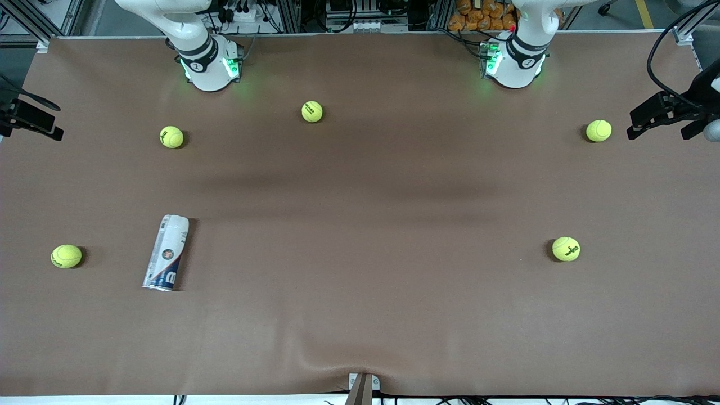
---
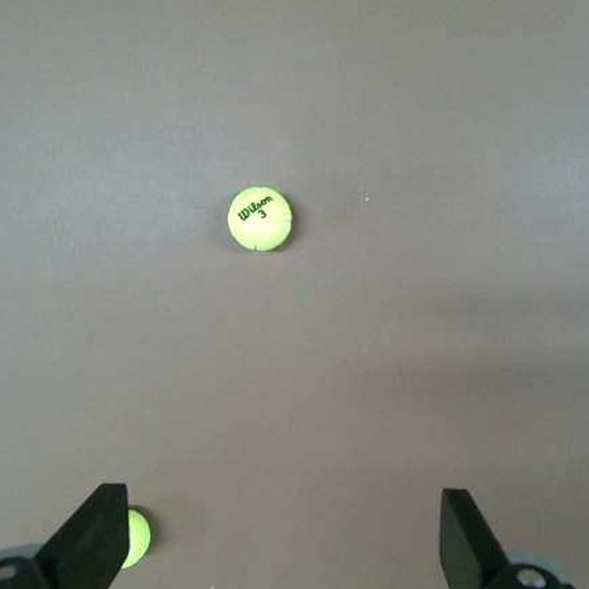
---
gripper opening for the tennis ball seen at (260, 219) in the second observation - 69 millimetres
